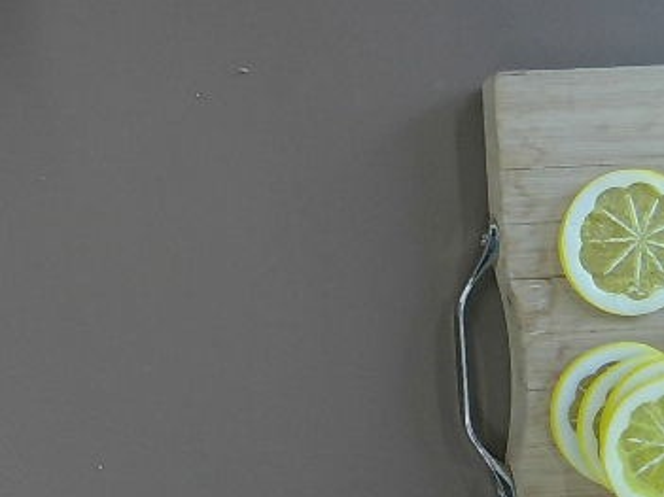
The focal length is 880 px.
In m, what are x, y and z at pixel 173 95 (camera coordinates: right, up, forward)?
(-0.066, 0.064, 0.361)

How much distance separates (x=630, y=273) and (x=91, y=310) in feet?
0.716

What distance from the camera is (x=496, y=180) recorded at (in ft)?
1.204

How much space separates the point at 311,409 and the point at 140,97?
148mm

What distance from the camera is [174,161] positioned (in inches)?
14.20

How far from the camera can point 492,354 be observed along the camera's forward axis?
1.244ft

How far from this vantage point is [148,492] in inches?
14.11

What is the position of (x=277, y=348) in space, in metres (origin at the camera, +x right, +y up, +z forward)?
(-0.023, -0.041, 0.367)

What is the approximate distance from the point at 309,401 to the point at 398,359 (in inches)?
1.61

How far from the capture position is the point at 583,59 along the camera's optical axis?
0.387 meters

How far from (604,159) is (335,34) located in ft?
0.398

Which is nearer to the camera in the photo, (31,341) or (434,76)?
(31,341)

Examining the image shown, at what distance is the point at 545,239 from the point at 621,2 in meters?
0.112

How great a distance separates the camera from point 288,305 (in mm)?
367

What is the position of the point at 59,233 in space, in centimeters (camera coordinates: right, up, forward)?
(-11.2, 0.6, 35.4)

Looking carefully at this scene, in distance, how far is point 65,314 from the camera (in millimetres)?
354

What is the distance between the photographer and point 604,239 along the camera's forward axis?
0.366m

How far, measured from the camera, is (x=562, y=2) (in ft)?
1.265

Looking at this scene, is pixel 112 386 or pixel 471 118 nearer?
pixel 112 386

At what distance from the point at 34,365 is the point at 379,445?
14.5 cm
